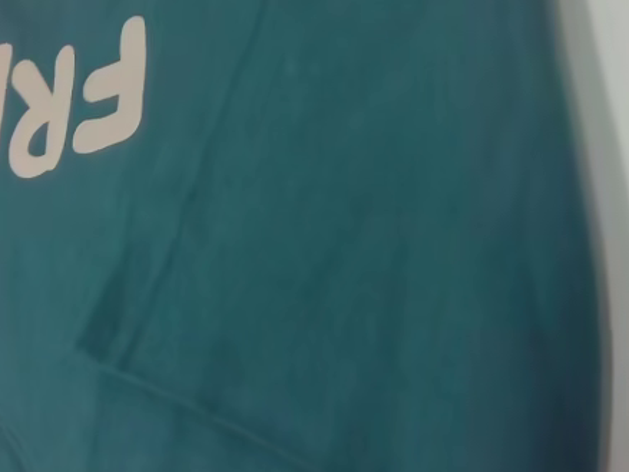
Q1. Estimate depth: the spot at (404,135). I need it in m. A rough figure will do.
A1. 0.24

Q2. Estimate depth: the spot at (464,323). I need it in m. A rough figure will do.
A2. 0.21

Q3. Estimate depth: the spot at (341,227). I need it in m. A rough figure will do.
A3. 0.24

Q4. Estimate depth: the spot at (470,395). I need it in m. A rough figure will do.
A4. 0.21

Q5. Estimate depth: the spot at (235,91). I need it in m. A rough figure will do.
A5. 0.27

